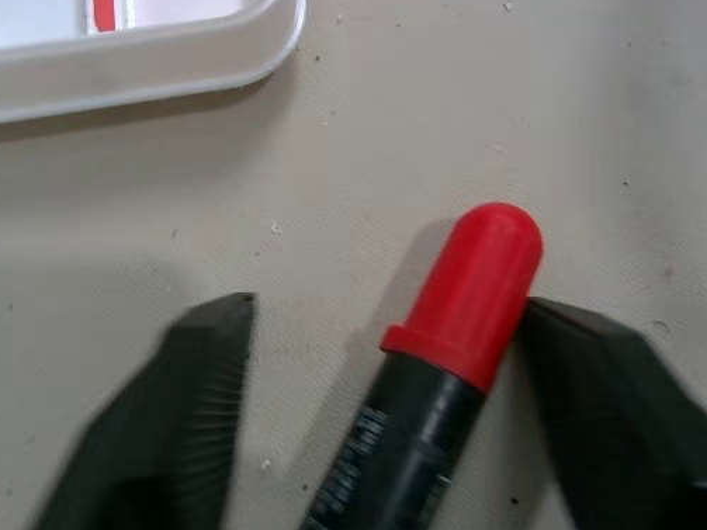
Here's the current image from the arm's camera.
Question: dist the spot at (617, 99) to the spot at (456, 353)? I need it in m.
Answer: 0.070 m

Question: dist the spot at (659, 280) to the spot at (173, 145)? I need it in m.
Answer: 0.100 m

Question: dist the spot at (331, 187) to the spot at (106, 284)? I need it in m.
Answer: 0.048 m

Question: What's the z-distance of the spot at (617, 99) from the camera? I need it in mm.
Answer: 116 mm

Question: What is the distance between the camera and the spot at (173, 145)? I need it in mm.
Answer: 116 mm

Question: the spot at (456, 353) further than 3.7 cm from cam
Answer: yes

